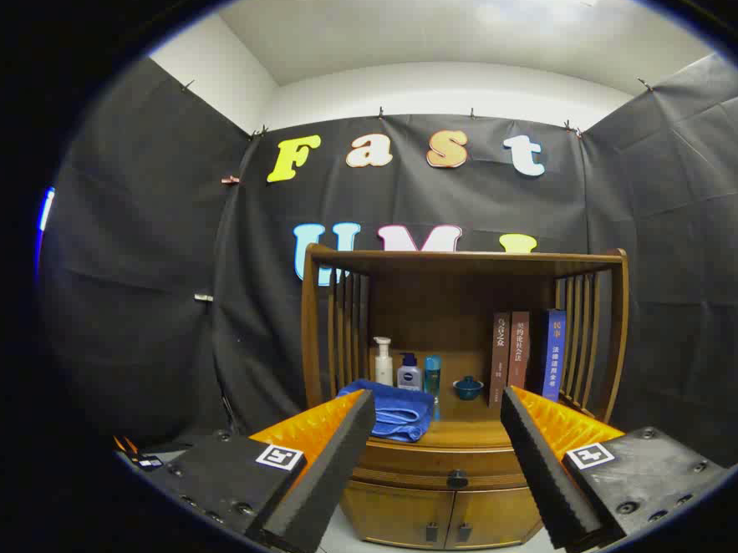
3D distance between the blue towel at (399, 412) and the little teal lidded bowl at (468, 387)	221 mm
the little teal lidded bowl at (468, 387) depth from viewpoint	567 mm
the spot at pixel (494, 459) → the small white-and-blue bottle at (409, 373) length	328 mm
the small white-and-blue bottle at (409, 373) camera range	623 mm
